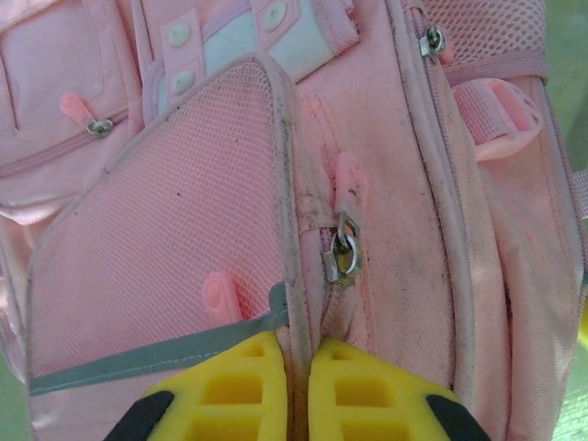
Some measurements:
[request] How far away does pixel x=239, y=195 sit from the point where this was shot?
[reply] 4.1 inches
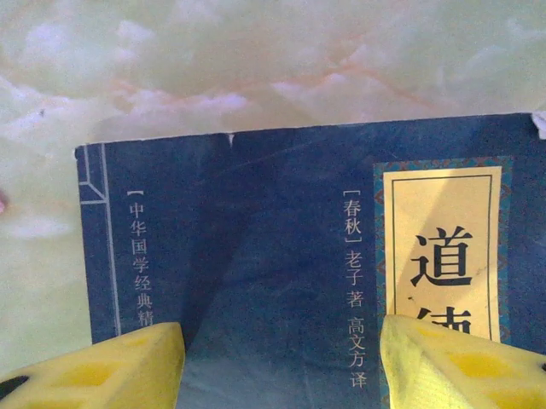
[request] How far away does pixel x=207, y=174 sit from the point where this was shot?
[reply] 3.7 inches
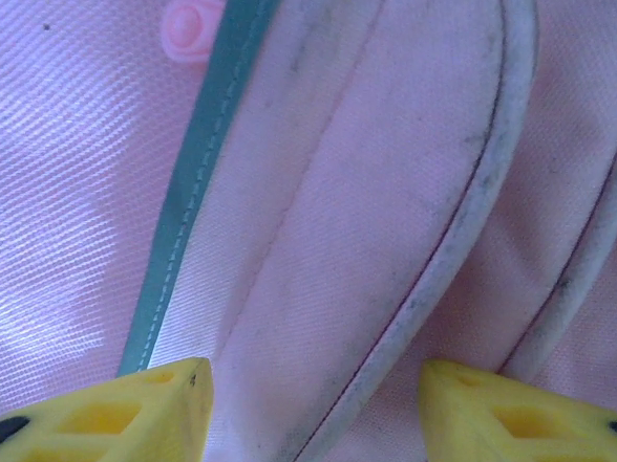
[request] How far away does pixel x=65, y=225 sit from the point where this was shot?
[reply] 4.7 inches
